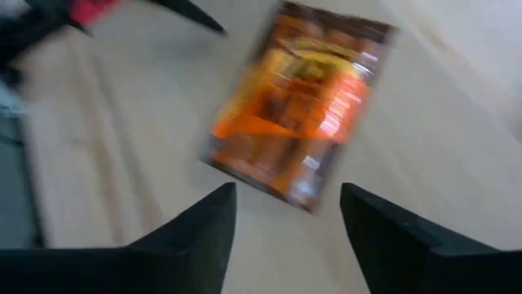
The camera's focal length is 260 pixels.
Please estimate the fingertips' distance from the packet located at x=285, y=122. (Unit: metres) approx. 0.052 m
